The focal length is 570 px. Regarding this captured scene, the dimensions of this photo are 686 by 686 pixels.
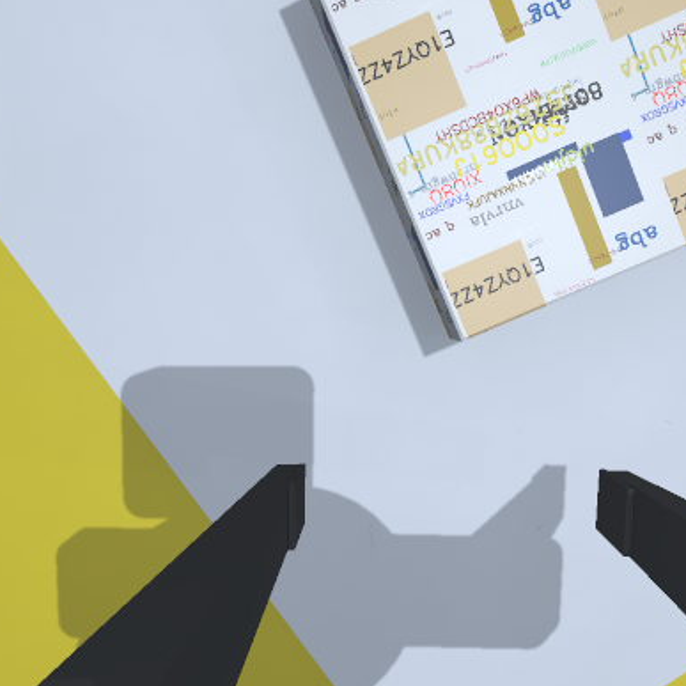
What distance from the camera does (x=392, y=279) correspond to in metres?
0.18

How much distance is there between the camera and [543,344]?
17.6cm

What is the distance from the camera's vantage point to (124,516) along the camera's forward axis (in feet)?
0.62

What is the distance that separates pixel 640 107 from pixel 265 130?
105 millimetres

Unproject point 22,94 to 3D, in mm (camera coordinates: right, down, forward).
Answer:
(-97, -75, 187)

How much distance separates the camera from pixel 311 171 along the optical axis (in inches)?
7.10

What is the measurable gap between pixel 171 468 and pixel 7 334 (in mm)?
67

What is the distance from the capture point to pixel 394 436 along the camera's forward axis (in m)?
0.18

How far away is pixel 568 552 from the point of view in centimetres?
17.7

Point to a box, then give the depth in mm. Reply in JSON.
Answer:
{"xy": [596, 66], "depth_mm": 141}

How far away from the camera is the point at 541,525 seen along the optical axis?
0.583 ft

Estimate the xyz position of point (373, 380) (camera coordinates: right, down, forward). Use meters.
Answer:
(0.010, 0.012, 0.181)

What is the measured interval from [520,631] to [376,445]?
7.8 centimetres

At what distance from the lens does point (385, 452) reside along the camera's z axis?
18.1 cm
